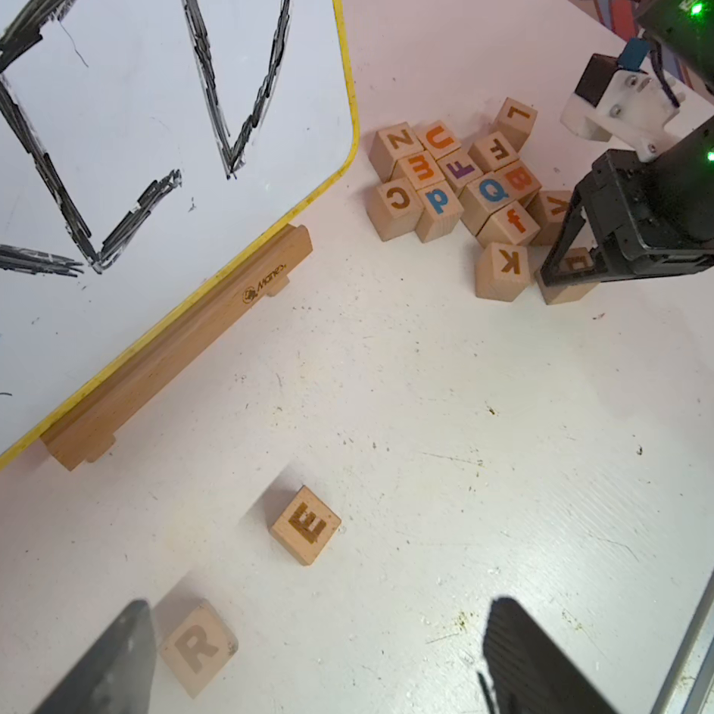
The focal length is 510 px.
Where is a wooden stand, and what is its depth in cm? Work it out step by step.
Pixel: (79, 439)
Endpoints: (56, 458), (310, 239)
Apparent size = √((310 − 56)² + (458 − 239)²) = 335 px
Actual size ≈ 18.8 cm
Distance = focal length × actual size / apparent size = 510 × 18.8 / 335 = 28.6 cm
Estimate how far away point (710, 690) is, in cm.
31.1
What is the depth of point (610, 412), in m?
0.375
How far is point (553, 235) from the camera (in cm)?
40.6
